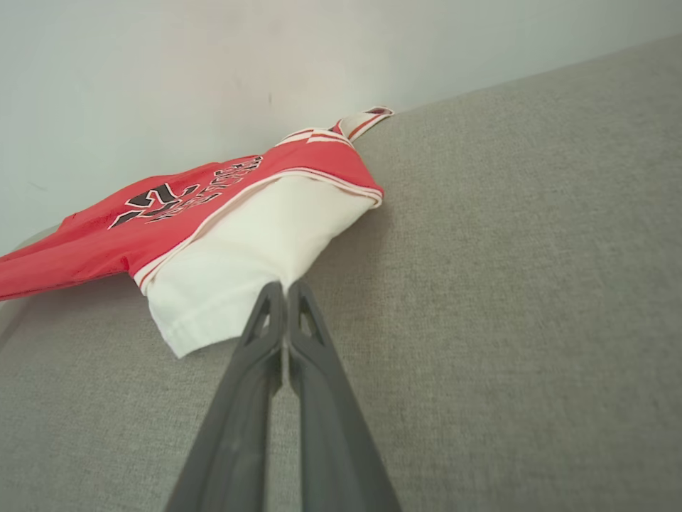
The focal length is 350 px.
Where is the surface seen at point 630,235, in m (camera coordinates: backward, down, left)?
(-0.159, -0.009, -0.121)

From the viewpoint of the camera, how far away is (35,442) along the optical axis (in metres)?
0.19

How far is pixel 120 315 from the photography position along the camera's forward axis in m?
0.23

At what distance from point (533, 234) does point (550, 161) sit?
58 millimetres

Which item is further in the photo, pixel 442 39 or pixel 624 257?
pixel 442 39

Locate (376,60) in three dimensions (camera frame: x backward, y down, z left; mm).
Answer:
(-440, -243, -43)

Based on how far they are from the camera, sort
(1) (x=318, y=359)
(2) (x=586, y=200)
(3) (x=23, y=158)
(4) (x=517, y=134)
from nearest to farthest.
(1) (x=318, y=359) → (2) (x=586, y=200) → (4) (x=517, y=134) → (3) (x=23, y=158)

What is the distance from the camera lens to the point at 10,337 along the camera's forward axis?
0.28 metres

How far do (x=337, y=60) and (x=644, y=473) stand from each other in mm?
466

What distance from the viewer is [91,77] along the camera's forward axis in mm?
479

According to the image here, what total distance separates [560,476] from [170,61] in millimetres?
571

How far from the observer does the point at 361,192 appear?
18.7 cm

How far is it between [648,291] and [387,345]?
3.90 inches

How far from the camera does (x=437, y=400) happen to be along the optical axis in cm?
13.7

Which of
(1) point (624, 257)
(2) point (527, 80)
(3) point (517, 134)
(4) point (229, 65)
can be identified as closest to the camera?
(1) point (624, 257)

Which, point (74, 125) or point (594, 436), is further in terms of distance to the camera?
point (74, 125)

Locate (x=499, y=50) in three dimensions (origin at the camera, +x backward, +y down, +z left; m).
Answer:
(-0.419, -0.237, -0.181)

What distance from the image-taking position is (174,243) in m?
0.20

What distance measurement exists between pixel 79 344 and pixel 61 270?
0.06m

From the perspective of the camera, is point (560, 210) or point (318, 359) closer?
point (318, 359)

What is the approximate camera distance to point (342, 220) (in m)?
0.17

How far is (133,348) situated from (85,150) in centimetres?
55.6

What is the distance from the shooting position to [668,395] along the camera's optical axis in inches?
4.67
